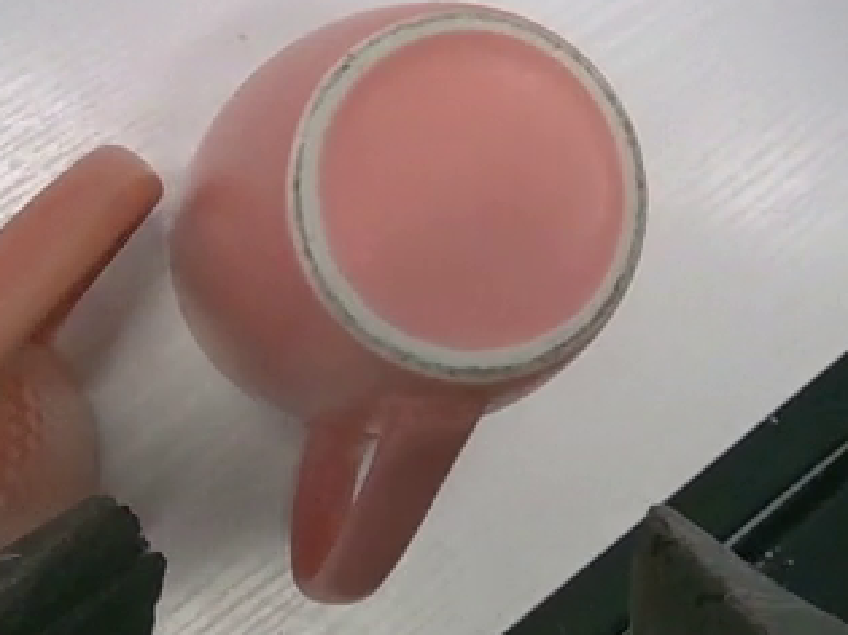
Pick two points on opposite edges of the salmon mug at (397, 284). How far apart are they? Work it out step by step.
True size ≈ 7.0 cm
Opposite edges: (214, 126), (523, 393)
Apparent size = √((523 − 214)² + (393 − 126)²) = 408 px
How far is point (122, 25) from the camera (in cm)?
26.2
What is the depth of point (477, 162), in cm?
17.9
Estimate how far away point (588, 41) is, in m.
0.29
